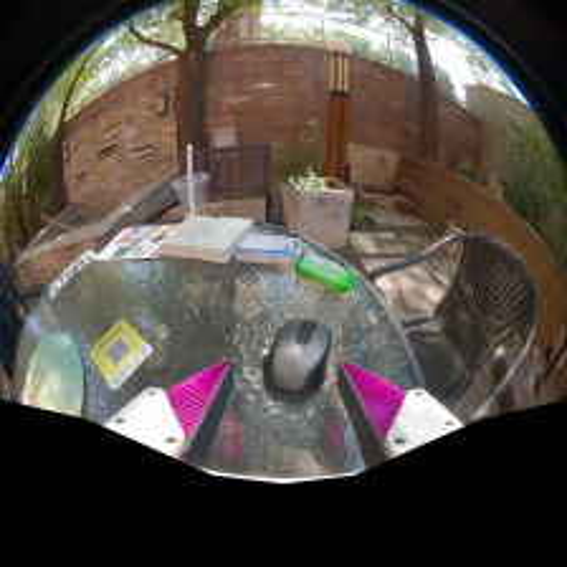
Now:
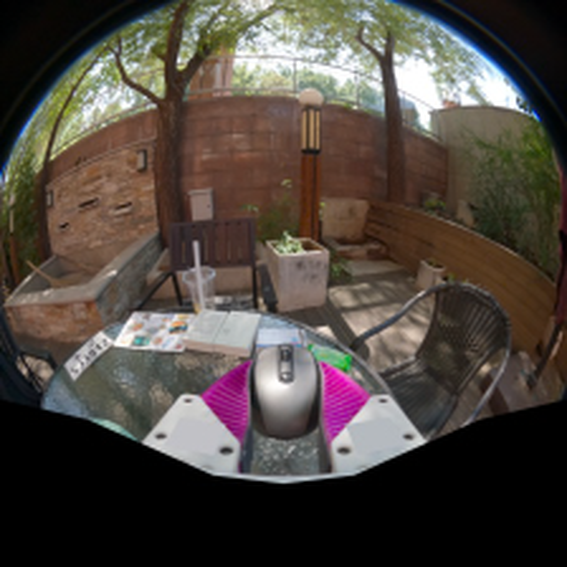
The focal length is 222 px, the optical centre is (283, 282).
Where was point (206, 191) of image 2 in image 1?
[230, 130]
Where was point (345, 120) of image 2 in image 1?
[377, 73]
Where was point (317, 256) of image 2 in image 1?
[340, 195]
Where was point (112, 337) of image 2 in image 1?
[97, 252]
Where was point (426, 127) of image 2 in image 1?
[461, 98]
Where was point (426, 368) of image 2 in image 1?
[445, 328]
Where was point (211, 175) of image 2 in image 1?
[235, 116]
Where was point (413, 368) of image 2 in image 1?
[431, 325]
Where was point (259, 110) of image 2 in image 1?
[287, 57]
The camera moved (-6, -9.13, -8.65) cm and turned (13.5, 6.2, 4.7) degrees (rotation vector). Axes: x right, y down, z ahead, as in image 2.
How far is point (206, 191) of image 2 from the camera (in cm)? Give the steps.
In image 1: (230, 130)
Lens distortion: too large to triangulate
Depth ≈ 280.4 cm
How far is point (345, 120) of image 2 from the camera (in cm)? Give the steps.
In image 1: (377, 73)
Lens distortion: too large to triangulate
Depth ≈ 284.7 cm
